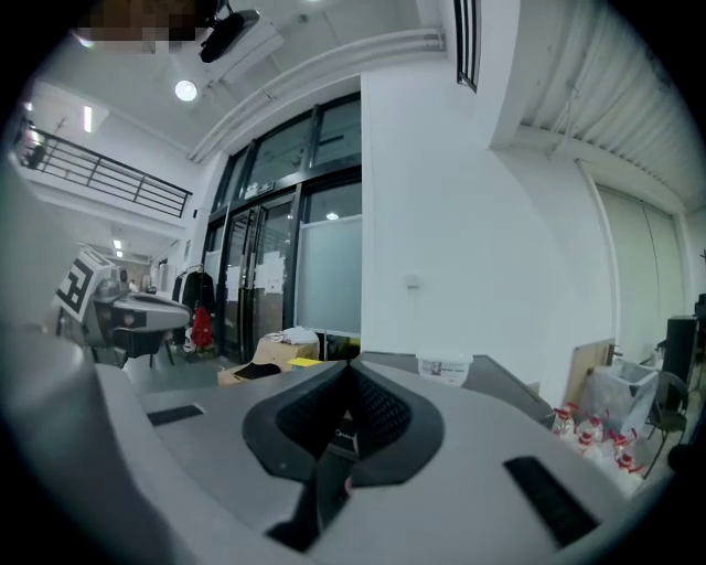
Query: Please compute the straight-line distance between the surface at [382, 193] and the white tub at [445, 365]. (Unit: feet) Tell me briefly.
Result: Somewhere around 4.2 ft.
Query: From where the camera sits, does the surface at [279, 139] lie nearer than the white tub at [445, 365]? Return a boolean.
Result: false
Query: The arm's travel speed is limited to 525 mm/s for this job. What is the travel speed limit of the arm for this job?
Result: The arm's travel speed is limited to 525 mm/s.
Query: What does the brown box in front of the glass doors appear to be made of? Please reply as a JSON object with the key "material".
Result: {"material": "cardboard"}
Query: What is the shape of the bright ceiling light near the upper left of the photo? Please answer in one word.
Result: Round
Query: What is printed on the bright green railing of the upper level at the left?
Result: The railing is black, not green.
